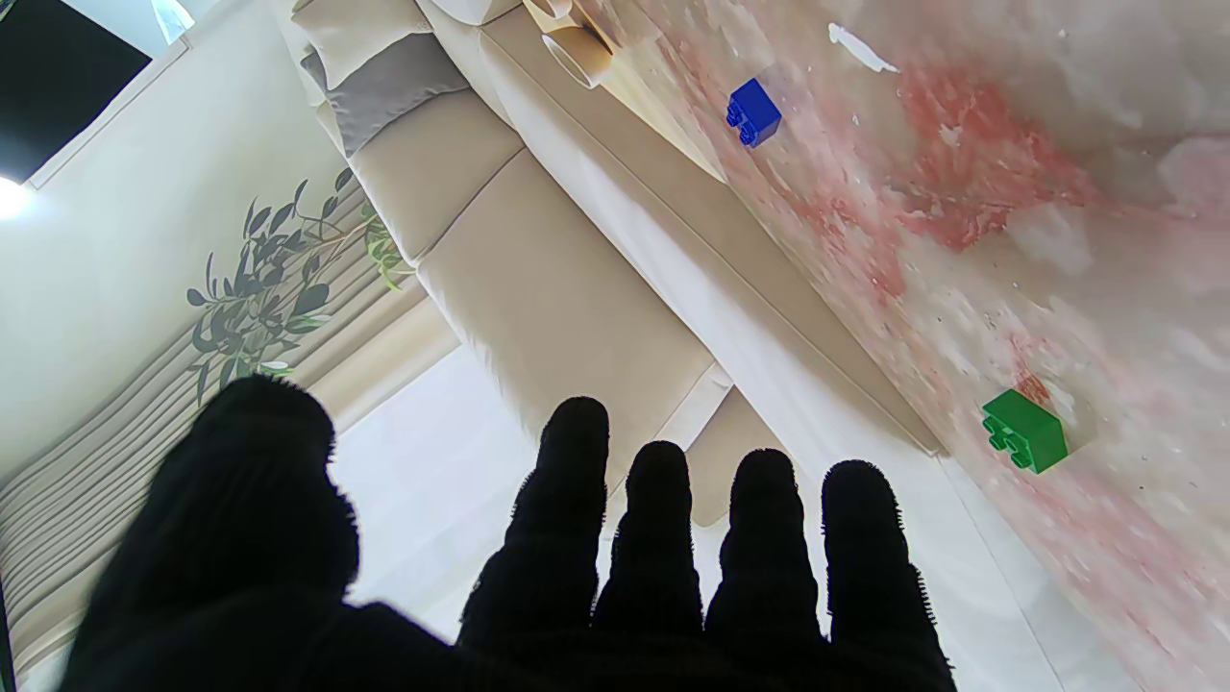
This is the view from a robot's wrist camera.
> If this photo were flipped top-to-bottom, would the green brick located at [1023, 428] appear to the left or right of the blue brick located at [754, 112]?
right
> Starting a slow downward pan at the top of the picture, which would a viewer see before the other: the blue brick located at [754, 112] or the green brick located at [1023, 428]?
the blue brick
> If you faced the camera, which of your ears, left or right, would be nearer to the green brick located at [1023, 428]?
left
